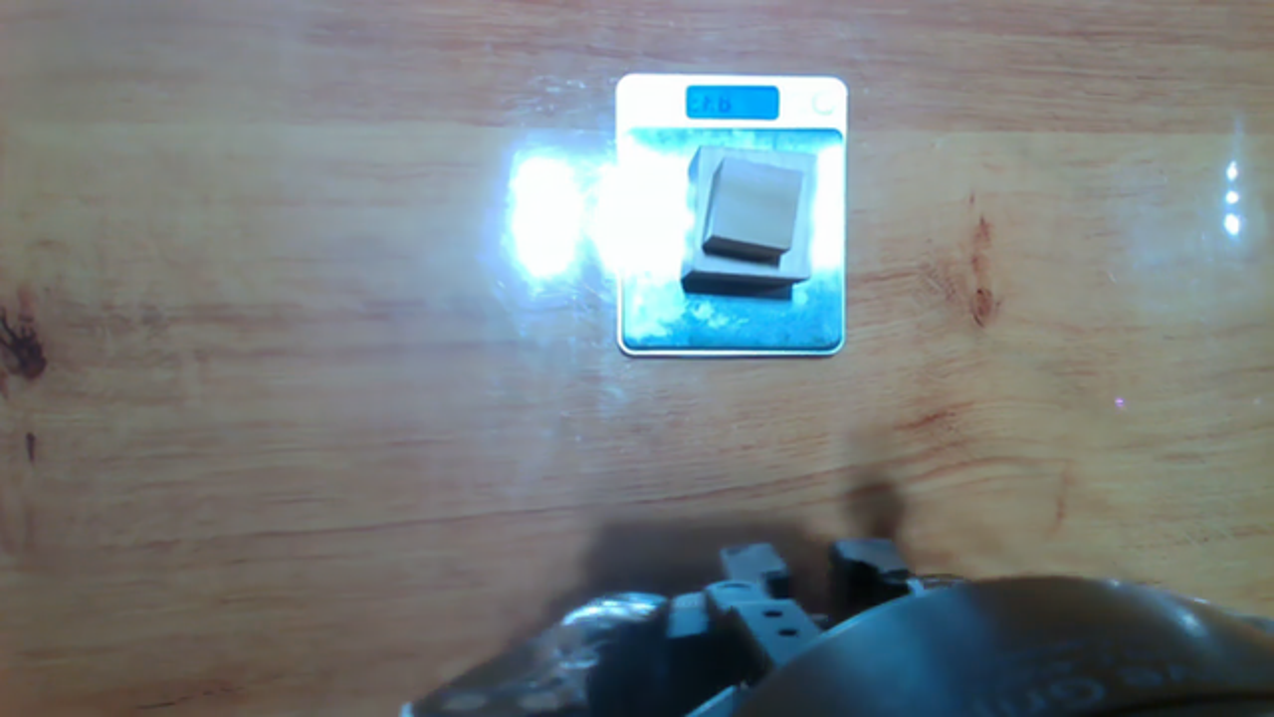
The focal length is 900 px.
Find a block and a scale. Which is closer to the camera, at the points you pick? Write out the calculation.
Block: at (753, 202), depth: about 33.1 cm
Scale: at (691, 118), depth: about 41.1 cm
Compare the depths: 33.1 < 41.1
Answer: block
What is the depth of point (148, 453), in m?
0.411
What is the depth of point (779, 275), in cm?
35.9
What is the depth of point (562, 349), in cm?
42.1
